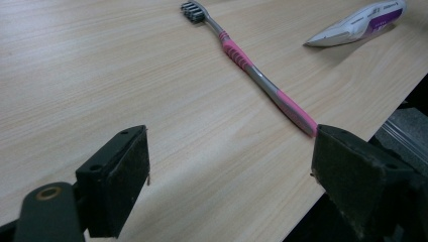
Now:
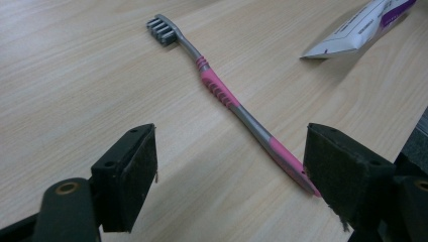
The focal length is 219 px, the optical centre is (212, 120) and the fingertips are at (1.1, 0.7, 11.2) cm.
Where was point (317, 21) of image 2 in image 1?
[318, 22]
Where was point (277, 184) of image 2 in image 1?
[281, 126]
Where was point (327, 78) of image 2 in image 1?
[325, 61]
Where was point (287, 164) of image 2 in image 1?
[290, 111]
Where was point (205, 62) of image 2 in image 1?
[226, 34]
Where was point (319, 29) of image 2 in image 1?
[320, 27]
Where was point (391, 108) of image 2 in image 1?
[379, 88]
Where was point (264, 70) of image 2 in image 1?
[273, 49]
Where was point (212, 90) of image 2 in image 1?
[231, 55]
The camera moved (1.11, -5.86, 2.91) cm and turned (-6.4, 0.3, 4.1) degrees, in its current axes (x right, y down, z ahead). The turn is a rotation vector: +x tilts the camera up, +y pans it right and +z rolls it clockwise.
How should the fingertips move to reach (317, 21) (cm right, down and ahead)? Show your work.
Match in image 1: (318, 22)
Lens distortion: small
With the camera's turn undone = (318, 22) rotated by (6.4, -0.3, -4.1) degrees = (314, -17)
Disparity in y = -17 - 21 = -38 px
Pixels from centre = -17 - 120 = -137 px
Depth = (focal length * move down - pixels from centre * move ahead) / disparity = (219 * (-5.86) - (-137) * 2.91) / (-38) = (-1283.34 - (-398.67)) / (-38) = -884.67 / (-38) = 23.3 cm
Right of the camera = (x - centre x) * depth / focal length = (317 - 212) * 23.3 / 219 = 11.2 cm
Down from the camera = (y - centre y) * depth / focal length = (21 - 120) * 23.3 / 219 = -10.5 cm
From the fingertips = (right, down, depth) - fingertips = (11.2, -10.5, 23.3) - (1.1, 0.7, 11.2) = (10.1, -11.2, 12.1) cm
Would the fingertips close on that exact spot? no
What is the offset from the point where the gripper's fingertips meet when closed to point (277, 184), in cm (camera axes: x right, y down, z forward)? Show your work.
Match in image 1: (281, 126)
Lens distortion: small
With the camera's turn undone = (281, 126) rotated by (6.4, -0.3, -4.1) degrees = (279, 97)
Disparity in y = 97 - 184 = -87 px
Pixels from centre = 97 - 120 = -23 px
Depth = (focal length * move down - pixels from centre * move ahead) / disparity = (219 * (-5.86) - (-23) * 2.91) / (-87) = (-1283.34 - (-66.93)) / (-87) = -1216.41 / (-87) = 14.0 cm
Right of the camera = (x - centre x) * depth / focal length = (277 - 212) * 14.0 / 219 = 4.2 cm
Down from the camera = (y - centre y) * depth / focal length = (184 - 120) * 14.0 / 219 = 4.1 cm
From the fingertips = (right, down, depth) - fingertips = (4.2, 4.1, 14.0) - (1.1, 0.7, 11.2) = (3.1, 3.4, 2.8) cm
Would the fingertips close on that exact spot? no
